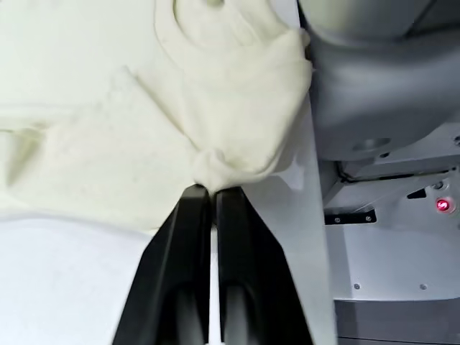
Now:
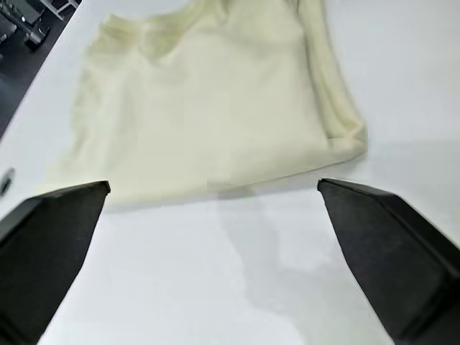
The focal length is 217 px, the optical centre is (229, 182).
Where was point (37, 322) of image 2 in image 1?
on the gripper
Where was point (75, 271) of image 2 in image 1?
on the gripper
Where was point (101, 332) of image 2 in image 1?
out of view
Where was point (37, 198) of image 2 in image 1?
on the gripper
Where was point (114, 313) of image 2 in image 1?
out of view
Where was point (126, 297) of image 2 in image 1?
out of view
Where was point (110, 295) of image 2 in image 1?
out of view
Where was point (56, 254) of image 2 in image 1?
on the gripper
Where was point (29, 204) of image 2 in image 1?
on the gripper
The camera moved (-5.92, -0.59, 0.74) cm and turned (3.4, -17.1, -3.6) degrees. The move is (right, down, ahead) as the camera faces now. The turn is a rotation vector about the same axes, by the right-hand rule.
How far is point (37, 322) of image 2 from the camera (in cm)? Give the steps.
Match in image 1: it moves with the camera, so can't triangulate
Depth ≈ 5.9 cm
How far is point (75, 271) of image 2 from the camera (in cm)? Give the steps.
Match in image 1: it moves with the camera, so can't triangulate
Depth ≈ 7.7 cm
